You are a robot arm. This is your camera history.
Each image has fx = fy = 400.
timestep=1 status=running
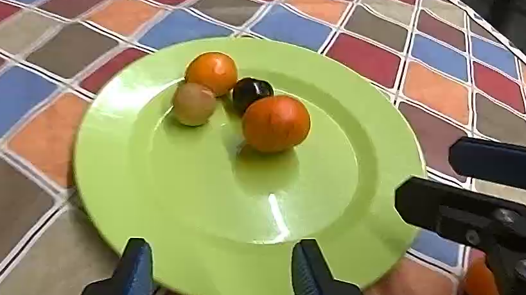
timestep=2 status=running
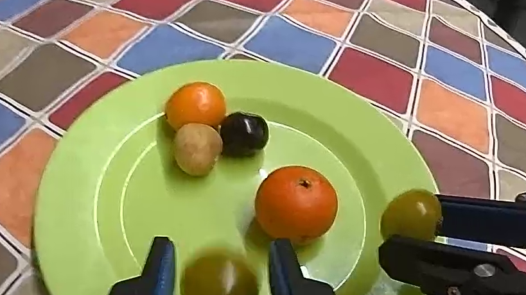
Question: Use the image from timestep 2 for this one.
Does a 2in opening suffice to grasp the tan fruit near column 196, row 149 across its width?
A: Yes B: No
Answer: A

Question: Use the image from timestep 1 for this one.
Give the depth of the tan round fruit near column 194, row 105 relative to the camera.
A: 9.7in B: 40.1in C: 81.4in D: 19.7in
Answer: A

